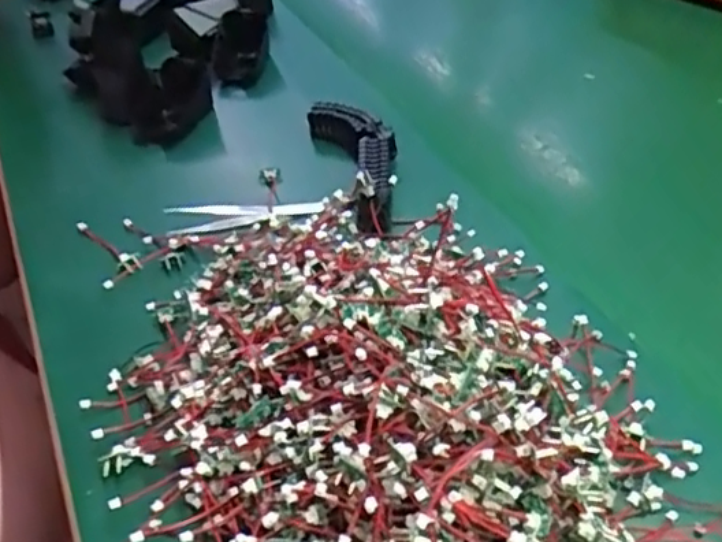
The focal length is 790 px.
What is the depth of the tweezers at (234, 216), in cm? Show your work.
Edge pixels: (166, 213), (323, 203)
Actual span across the line of sight ≈ 10.4 cm
Span in pixels = sqrt((323 - 166)^2 + (213 - 203)^2) = 157 px
Depth = focal length * actual span / span in pixels = 790 * 10.4 / 157 = 52.3 cm
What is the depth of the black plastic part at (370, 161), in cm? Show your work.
Edge pixels: (321, 101), (389, 232)
Actual span across the line of sight ≈ 10.3 cm
Span in pixels = sqrt((389 - 321)^2 + (232 - 101)^2) = 148 px
Depth = focal length * actual span / span in pixels = 790 * 10.3 / 148 = 55.0 cm
